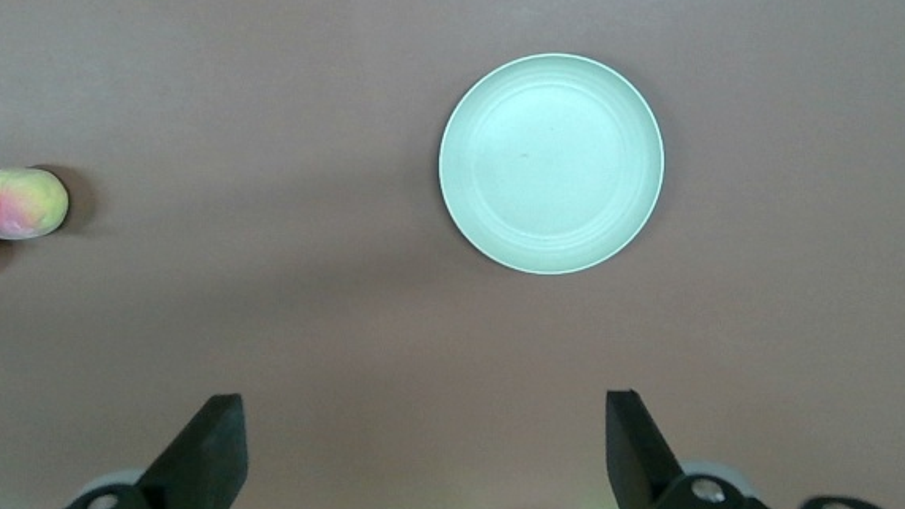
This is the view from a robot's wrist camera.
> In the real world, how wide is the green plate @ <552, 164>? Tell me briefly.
0.227 m wide.
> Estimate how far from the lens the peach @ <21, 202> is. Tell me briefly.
Roughly 0.607 m.
